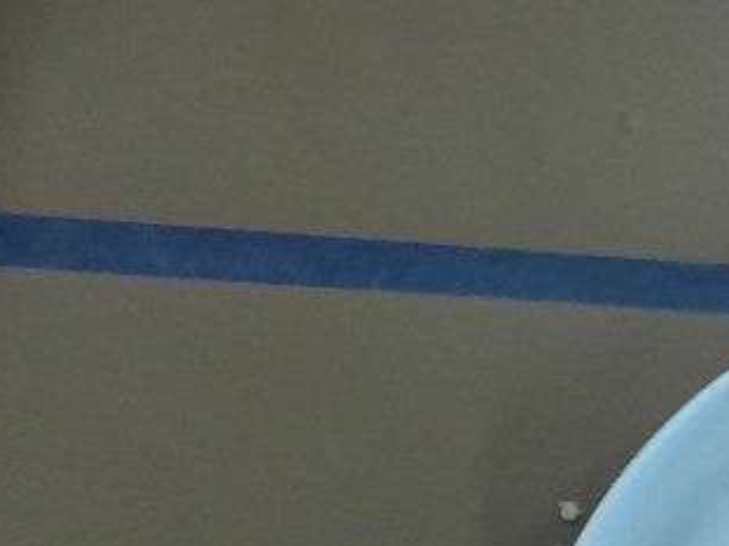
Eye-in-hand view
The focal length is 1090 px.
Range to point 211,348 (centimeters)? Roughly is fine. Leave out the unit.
20
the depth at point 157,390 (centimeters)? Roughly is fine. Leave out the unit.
20
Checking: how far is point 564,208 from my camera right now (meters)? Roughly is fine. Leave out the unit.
0.21
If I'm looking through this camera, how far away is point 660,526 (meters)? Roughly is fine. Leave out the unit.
0.19
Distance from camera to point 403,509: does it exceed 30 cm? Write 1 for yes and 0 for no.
0
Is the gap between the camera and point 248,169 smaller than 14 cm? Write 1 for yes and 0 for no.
0
